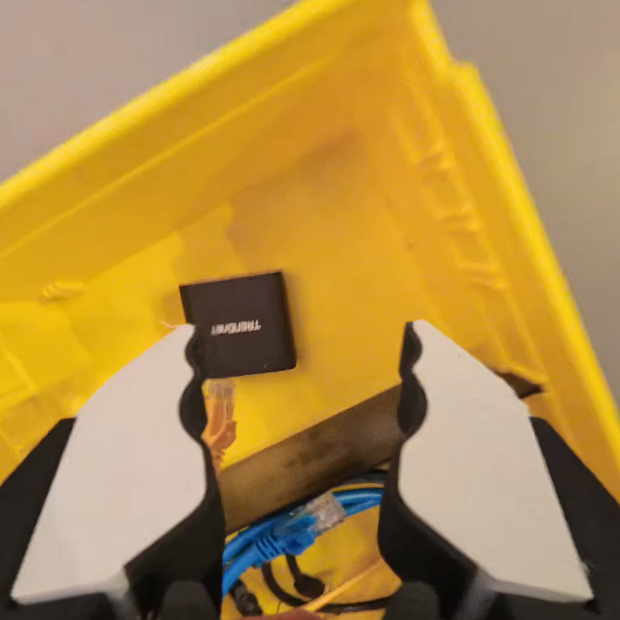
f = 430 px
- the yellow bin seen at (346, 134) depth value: 23cm
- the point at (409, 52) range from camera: 15cm
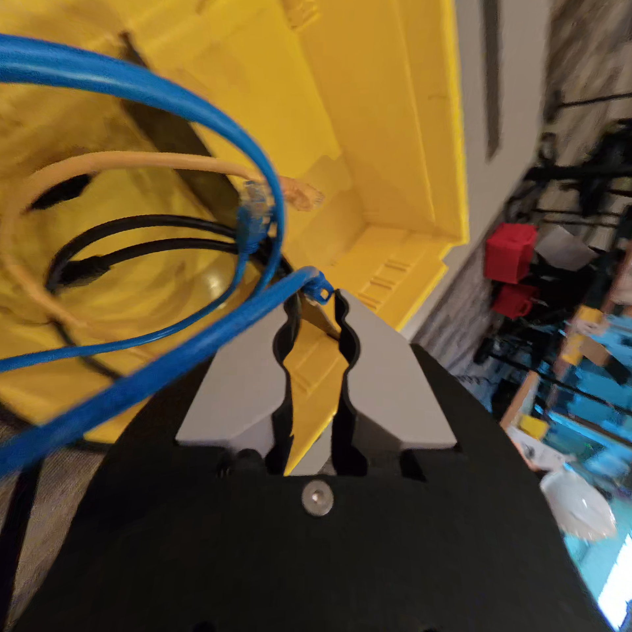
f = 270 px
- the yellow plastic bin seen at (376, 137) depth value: 20cm
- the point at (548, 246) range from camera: 276cm
